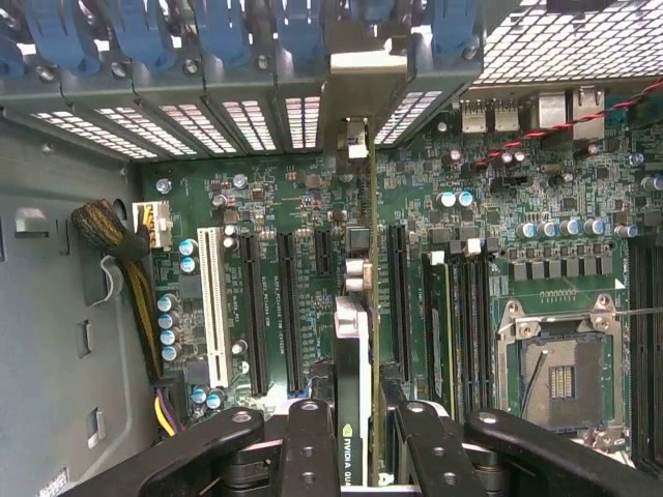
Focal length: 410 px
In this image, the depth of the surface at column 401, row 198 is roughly 230 mm.
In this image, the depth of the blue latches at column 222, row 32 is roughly 102 mm.
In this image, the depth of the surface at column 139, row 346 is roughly 216 mm.
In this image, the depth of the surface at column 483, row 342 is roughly 234 mm.
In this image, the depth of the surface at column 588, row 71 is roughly 184 mm.
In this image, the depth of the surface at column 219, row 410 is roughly 229 mm.
